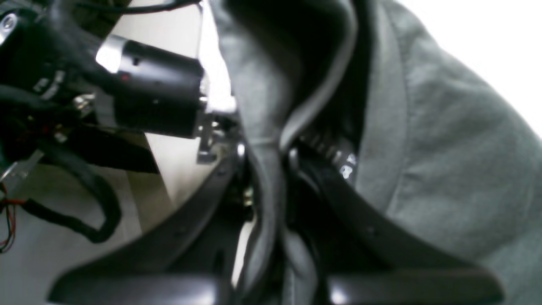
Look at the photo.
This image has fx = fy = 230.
Tell me the distance from the viewpoint to the surface at column 533, row 28. [millimeters] Roughly is fine. Reply in plain English.
=> In camera coordinates, the surface at column 533, row 28 has a depth of 159 millimetres.
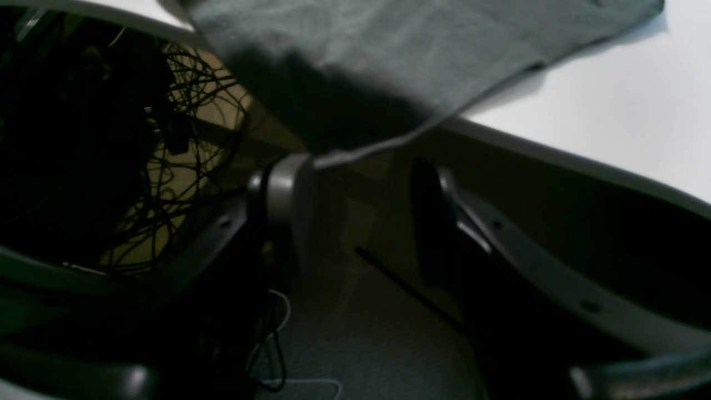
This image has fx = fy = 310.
Tell me the distance from the viewpoint to the sleeve hem at column 388, row 142. [millimeters] Roughly is fine. Reply in plain English.
=> In camera coordinates, the sleeve hem at column 388, row 142 has a depth of 120 millimetres.
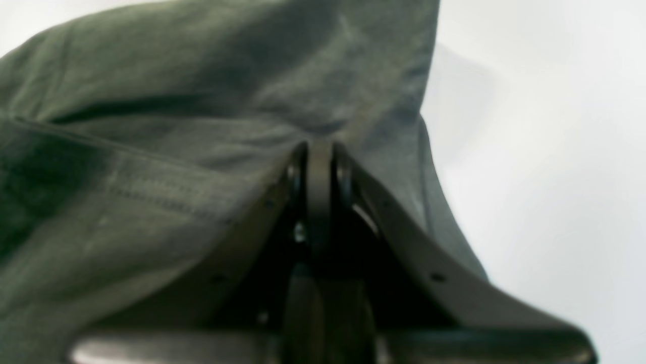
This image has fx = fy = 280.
Tell me the distance from the viewpoint to the fabric at column 201, row 101. [millimeters] Roughly is fine. Reply in plain English.
=> In camera coordinates, the fabric at column 201, row 101 has a depth of 143 millimetres.
